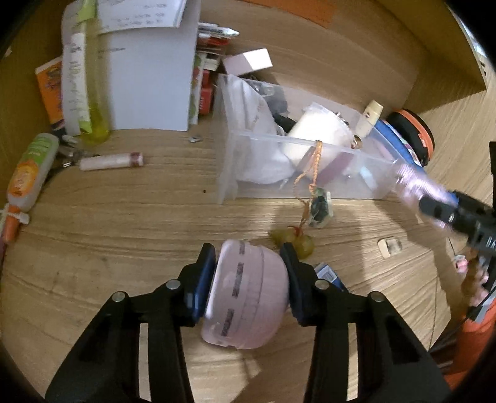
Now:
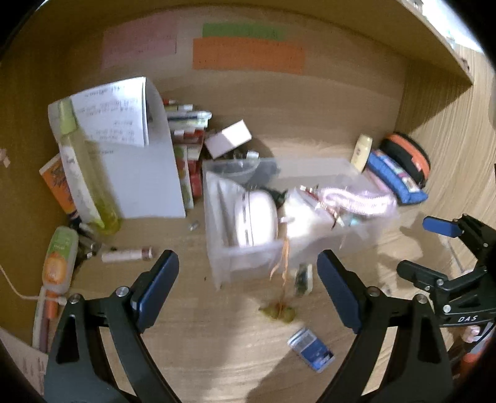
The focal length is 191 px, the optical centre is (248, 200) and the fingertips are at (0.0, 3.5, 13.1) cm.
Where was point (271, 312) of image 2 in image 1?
[287, 237]
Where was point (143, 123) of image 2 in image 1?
[180, 3]
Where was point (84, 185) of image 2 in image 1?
[83, 78]
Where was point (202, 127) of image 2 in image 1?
[230, 37]
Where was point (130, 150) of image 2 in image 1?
[148, 46]
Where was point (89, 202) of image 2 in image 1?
[82, 101]
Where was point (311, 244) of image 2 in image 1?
[336, 159]
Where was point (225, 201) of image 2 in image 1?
[247, 101]
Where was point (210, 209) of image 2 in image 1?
[230, 103]
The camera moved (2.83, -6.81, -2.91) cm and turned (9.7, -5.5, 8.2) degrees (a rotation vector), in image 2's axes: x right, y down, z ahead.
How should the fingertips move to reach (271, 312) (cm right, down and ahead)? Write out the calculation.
In image 1: (287, 237)
Lens distortion: too large to triangulate
Depth ≈ 17.9 cm
Right of the camera ≈ 2.5 cm
Down from the camera ≈ 12.0 cm
Offset = (right, down, depth) − fingertips = (2.5, 12.0, 17.9) − (0.0, 3.5, 13.1) = (2.5, 8.5, 4.8) cm
Between the fingers? no
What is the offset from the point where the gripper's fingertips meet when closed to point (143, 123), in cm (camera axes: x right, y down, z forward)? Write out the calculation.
In image 1: (180, 3)
Lens distortion: too large to triangulate
Depth ≈ 14.9 cm
Right of the camera ≈ -9.9 cm
Down from the camera ≈ -7.3 cm
Offset = (right, down, depth) − fingertips = (-9.9, -7.3, 14.9) − (0.0, 3.5, 13.1) = (-9.9, -10.8, 1.8) cm
Between the fingers? no
